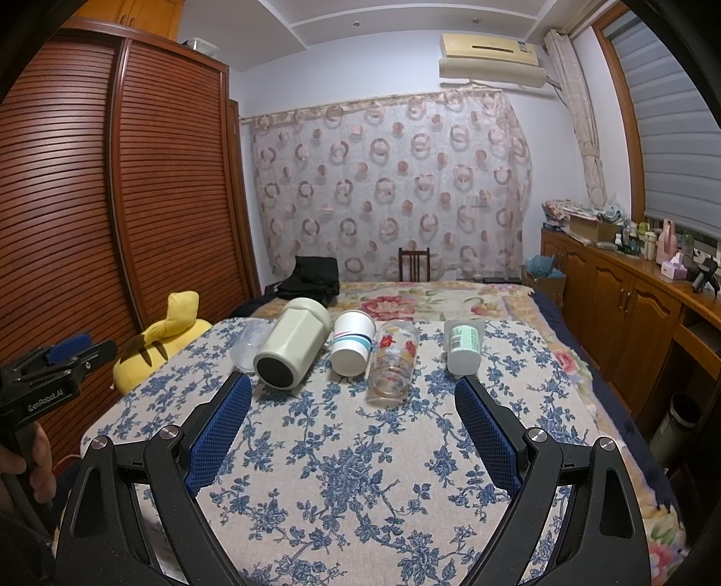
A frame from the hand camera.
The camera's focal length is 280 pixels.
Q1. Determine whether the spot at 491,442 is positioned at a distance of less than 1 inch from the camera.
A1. No

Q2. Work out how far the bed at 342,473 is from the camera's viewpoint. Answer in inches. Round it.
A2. 9 inches

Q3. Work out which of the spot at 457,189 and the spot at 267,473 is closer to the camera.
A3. The spot at 267,473

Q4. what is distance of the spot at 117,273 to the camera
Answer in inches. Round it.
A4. 28 inches

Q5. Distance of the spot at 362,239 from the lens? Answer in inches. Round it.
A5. 86 inches

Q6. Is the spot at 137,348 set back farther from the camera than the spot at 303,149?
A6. No

